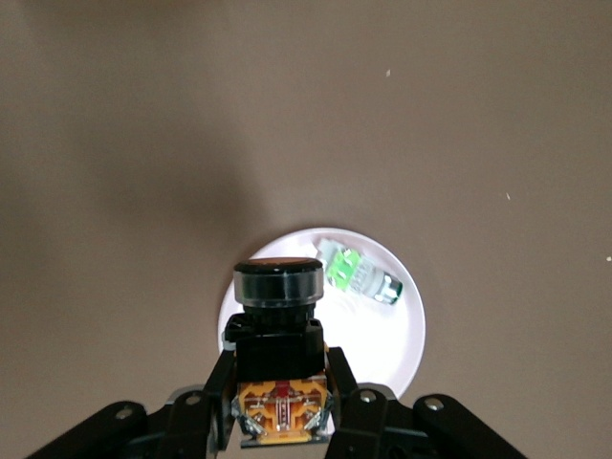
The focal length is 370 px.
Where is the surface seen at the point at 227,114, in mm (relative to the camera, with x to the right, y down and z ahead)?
(-72, -103, 326)

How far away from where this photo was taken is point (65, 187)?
31.3cm

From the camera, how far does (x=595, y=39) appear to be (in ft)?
1.184

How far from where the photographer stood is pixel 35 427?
0.318 metres

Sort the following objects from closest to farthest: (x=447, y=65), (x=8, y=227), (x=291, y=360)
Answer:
(x=291, y=360) < (x=8, y=227) < (x=447, y=65)

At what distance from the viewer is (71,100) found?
311mm

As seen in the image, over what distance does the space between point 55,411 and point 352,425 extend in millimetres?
337

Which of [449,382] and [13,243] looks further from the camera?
[449,382]

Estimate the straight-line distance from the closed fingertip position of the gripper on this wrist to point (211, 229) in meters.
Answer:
0.191

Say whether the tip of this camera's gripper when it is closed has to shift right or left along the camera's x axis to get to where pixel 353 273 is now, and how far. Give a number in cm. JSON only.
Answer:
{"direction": "right", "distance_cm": 4.9}

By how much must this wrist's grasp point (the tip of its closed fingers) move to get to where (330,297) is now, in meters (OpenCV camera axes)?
(0.031, 0.002, 0.177)

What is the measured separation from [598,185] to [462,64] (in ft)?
0.605

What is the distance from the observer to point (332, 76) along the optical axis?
0.334m

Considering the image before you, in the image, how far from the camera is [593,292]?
0.372 meters

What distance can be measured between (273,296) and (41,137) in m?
0.295

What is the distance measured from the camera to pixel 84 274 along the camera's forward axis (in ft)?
1.043

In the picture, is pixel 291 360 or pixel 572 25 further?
pixel 572 25

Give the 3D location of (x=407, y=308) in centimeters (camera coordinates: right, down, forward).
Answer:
(9.2, 7.2, 34.3)

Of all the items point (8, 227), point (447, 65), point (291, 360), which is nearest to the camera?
point (291, 360)

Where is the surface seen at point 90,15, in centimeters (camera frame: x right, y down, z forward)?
(-18.4, -18.2, 31.0)

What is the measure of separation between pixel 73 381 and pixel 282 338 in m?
0.286

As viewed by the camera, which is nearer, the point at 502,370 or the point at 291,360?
the point at 291,360

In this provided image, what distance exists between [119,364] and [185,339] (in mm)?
62

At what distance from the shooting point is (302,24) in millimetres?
330

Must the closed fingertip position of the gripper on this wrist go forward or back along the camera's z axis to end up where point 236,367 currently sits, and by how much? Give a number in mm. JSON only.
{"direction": "back", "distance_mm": 29}

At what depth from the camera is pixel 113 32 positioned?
312 mm

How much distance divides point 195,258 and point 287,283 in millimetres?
216
